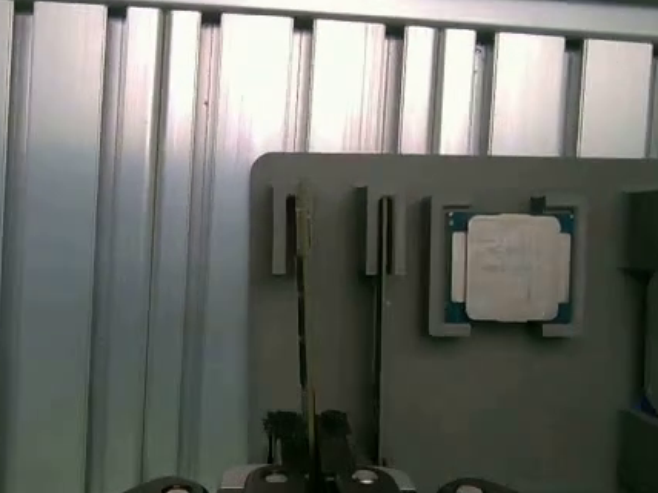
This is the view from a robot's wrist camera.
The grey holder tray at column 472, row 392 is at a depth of 26.4 cm.
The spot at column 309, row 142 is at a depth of 26.0 cm.
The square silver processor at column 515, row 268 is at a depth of 25.1 cm.
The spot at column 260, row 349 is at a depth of 25.4 cm.
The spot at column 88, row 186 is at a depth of 24.8 cm.
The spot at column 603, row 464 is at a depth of 27.2 cm.
